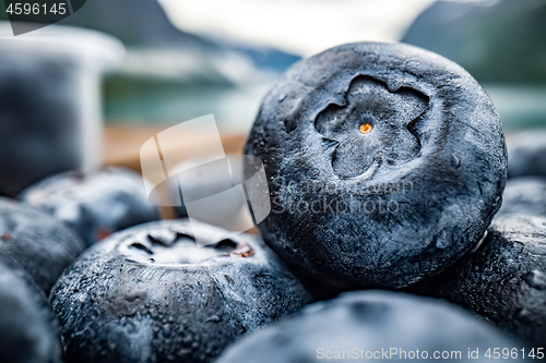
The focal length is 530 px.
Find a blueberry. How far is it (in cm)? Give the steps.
Pixel: (378, 165)
Edge pixels: (260, 224), (494, 108)
Span in the image = √((494 − 260)² + (224 − 108)²) = 261 px
Physical span ≈ 1.6 cm
Depth = focal length × physical span ÷ span in the image = 530 × 1.6 ÷ 261 = 3.2 cm
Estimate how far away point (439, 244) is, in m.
0.03
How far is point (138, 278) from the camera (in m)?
0.03
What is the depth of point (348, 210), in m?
0.03
